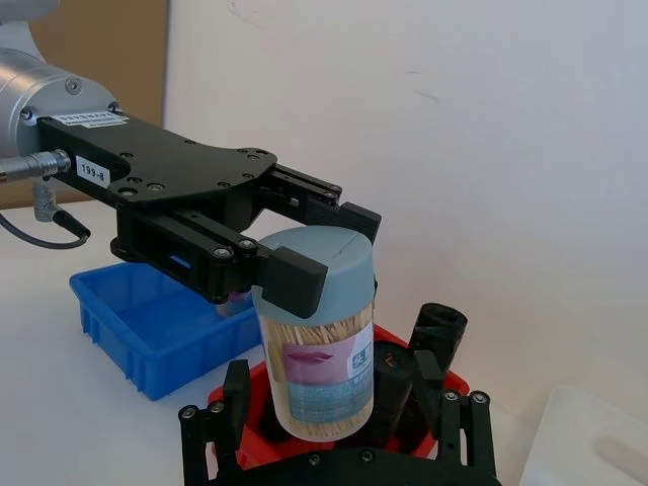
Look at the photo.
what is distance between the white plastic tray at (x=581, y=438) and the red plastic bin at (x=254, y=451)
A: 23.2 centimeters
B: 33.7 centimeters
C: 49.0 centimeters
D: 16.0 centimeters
B

